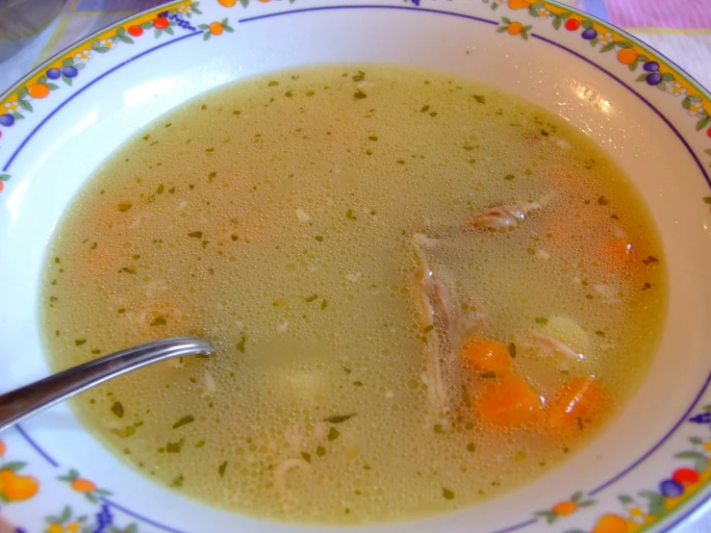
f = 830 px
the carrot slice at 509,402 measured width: 0.02 m
